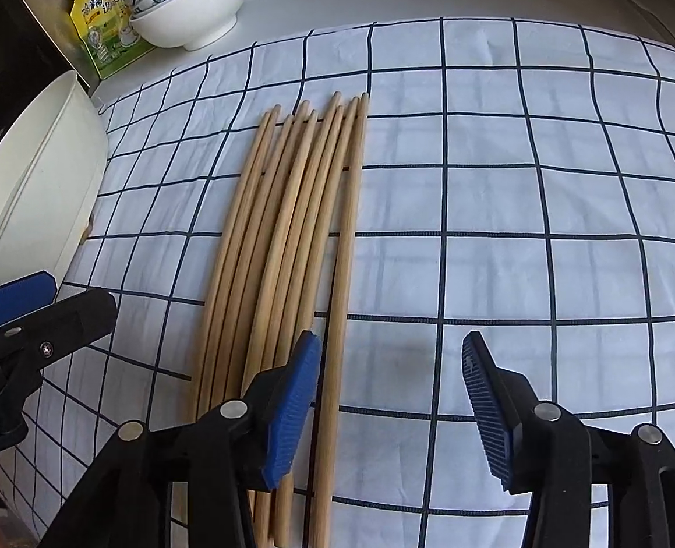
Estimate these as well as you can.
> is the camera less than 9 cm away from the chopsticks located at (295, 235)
no
